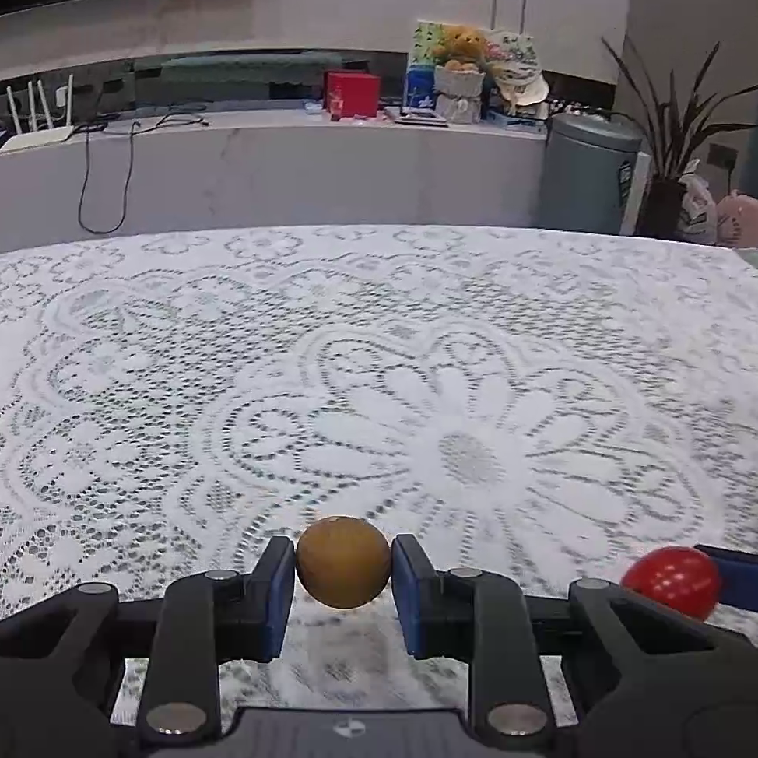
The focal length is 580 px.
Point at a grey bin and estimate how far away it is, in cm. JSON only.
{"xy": [589, 153], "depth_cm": 128.2}
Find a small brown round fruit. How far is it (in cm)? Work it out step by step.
Pixel: (343, 553)
Edge pixels: (343, 517), (343, 608)
Size in pixels = 608 - 517 = 91 px
True size ≈ 2.4 cm
Distance = focal length · true size / size in pixels = 580 · 2.4 / 91 = 15.3 cm
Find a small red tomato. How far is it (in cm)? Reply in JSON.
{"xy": [680, 578], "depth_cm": 14.5}
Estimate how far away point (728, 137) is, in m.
1.81
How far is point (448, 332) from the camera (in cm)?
35.1
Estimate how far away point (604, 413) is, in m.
0.29
